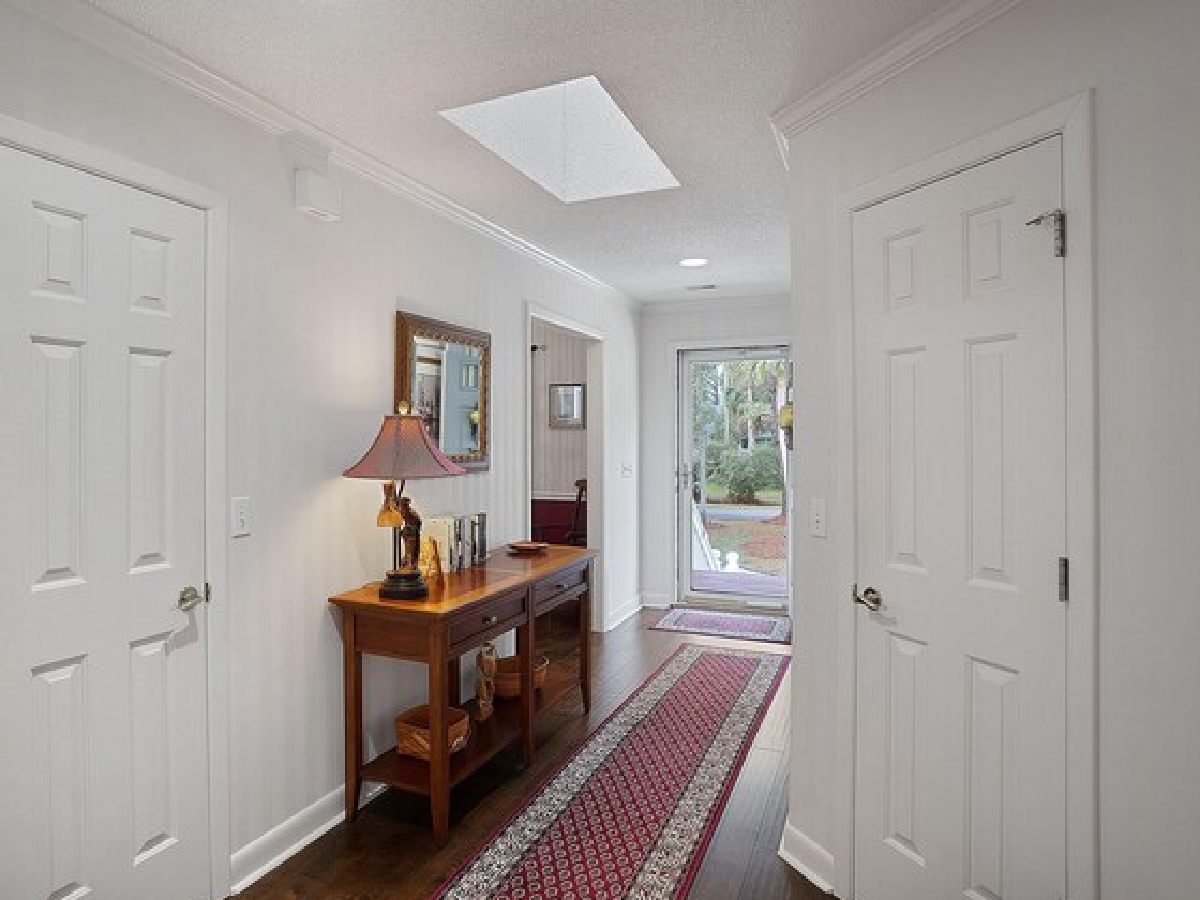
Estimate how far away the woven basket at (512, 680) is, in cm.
342.8
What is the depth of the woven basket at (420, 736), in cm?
284.0
